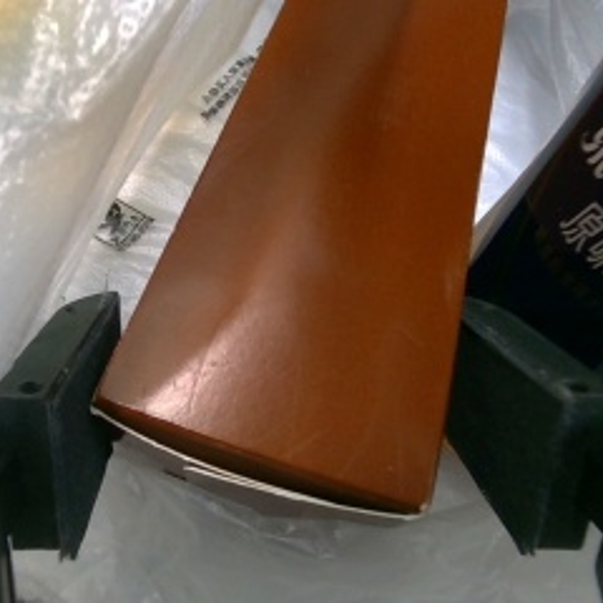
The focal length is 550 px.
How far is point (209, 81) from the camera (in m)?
0.182
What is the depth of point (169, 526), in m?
0.113
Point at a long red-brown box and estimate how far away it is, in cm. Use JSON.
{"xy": [277, 373], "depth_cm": 6.9}
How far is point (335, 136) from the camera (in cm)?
8.5
